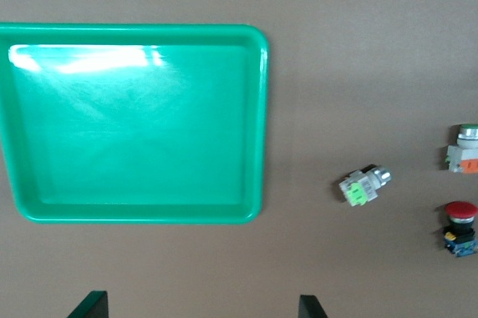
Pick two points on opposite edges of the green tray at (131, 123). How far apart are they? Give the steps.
Physical size ≈ 25.0 cm
Edges: (122, 222), (124, 25)
Apparent size = sqrt((124 - 122)^2 + (222 - 25)^2) = 197 px
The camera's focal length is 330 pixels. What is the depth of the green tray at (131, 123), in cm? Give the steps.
Depth = focal length * physical size / apparent size = 330 * 25.0 / 197 = 41.9 cm
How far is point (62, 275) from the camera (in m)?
0.507
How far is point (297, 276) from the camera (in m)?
0.520
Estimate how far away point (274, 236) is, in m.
0.494
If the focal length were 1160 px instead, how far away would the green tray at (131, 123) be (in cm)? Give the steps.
Depth = focal length * physical size / apparent size = 1160 * 25.0 / 197 = 147.2 cm
